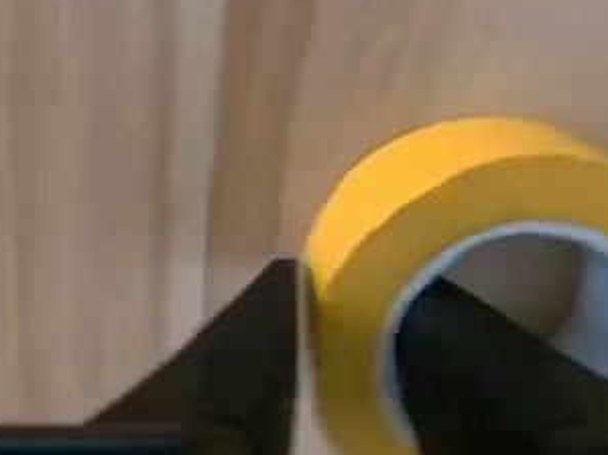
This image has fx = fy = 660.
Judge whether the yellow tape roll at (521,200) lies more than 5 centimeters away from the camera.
Yes

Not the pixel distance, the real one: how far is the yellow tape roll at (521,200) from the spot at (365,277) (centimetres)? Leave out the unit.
2.3

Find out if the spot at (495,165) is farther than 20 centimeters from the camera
No

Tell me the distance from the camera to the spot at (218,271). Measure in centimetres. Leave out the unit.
12.0

